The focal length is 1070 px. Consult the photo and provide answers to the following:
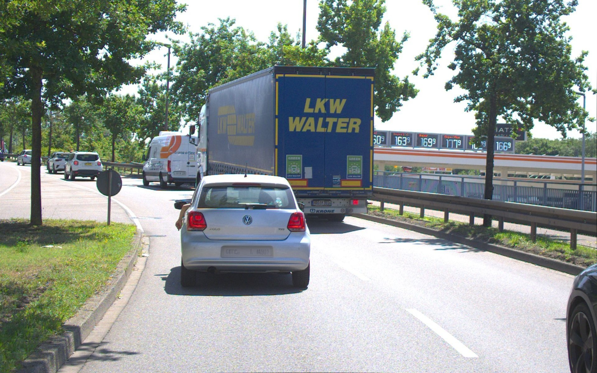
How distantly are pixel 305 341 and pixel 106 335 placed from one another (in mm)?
1835

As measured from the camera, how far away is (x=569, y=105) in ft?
76.8

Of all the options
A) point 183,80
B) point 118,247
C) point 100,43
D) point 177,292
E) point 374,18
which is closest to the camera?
point 177,292

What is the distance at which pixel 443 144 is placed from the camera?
6885 centimetres

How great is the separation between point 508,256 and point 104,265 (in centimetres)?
790

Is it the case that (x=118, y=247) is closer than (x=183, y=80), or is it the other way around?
(x=118, y=247)

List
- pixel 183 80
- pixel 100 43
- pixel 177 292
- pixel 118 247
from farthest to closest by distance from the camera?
pixel 183 80
pixel 100 43
pixel 118 247
pixel 177 292

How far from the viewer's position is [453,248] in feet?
67.8

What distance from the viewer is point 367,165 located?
2659cm

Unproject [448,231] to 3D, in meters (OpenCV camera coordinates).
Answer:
(3.38, 1.08, 23.73)

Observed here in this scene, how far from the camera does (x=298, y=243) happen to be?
13.1 m

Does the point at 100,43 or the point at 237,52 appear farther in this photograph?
the point at 237,52

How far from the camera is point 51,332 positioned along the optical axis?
8.71 meters

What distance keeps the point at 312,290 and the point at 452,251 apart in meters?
7.07

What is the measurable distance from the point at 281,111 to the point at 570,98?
23.0 feet

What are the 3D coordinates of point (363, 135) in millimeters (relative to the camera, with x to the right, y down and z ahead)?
(1680, -1163, 26511)

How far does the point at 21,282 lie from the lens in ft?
41.5

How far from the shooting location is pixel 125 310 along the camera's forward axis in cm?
1146

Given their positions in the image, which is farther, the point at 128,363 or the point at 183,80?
the point at 183,80

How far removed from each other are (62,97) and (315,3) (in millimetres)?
23645

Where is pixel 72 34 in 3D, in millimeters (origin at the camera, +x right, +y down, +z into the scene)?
(-4524, -2975, 21524)

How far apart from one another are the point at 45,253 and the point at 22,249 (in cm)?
55

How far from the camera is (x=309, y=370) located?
26.8ft
